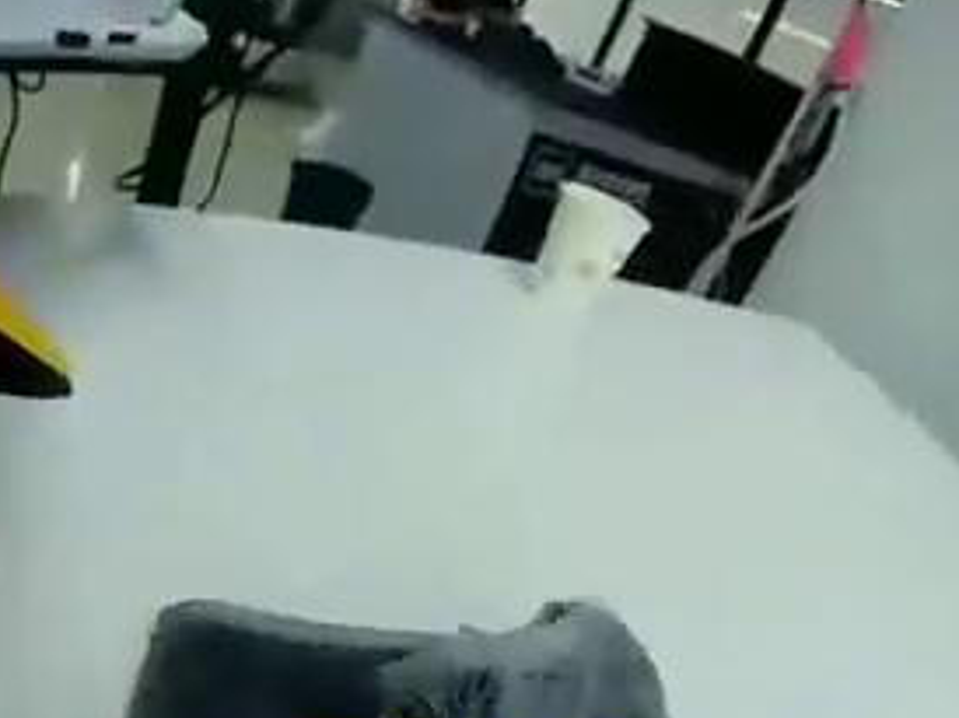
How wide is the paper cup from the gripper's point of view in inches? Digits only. 2.7
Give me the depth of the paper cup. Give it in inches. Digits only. 21.2
